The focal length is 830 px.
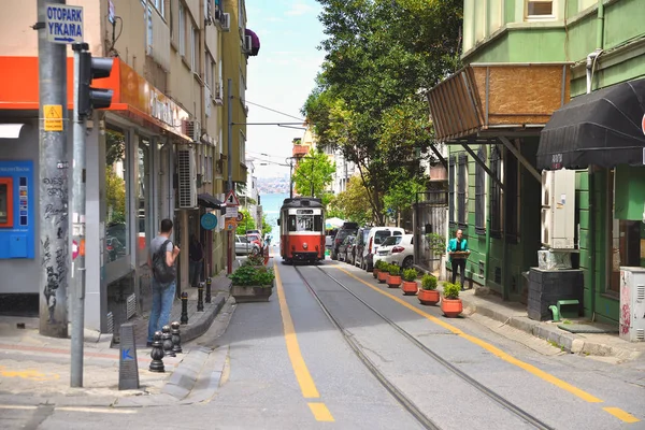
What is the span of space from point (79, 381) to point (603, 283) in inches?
366

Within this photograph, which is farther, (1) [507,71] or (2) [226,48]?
(2) [226,48]

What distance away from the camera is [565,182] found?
1507cm

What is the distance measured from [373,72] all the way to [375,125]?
2146 mm

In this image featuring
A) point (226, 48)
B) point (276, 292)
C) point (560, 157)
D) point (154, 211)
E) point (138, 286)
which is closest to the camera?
point (560, 157)

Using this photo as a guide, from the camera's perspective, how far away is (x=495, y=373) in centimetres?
1071

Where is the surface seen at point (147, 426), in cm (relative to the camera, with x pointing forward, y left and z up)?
(739, 156, -189)

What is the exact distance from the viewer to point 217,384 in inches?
392

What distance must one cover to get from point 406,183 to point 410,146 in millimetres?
6975

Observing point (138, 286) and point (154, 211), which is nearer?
point (138, 286)

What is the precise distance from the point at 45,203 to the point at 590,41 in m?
9.62

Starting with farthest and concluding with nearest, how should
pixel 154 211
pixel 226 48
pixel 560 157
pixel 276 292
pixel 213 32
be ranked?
pixel 226 48, pixel 213 32, pixel 276 292, pixel 154 211, pixel 560 157

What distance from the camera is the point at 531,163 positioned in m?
18.3

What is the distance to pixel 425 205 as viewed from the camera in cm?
3269

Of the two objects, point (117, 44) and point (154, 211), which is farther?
point (154, 211)

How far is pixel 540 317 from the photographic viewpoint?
14.8m

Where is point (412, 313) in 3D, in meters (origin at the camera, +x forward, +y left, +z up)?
(18.34, -1.99, -2.18)

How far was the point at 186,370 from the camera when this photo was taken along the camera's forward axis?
10422mm

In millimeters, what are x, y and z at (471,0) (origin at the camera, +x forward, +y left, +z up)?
(20828, -3754, 5407)

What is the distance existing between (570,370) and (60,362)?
649cm

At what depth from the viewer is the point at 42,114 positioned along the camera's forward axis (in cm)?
1057

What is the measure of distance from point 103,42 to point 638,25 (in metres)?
8.08

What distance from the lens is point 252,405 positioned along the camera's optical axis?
863 centimetres
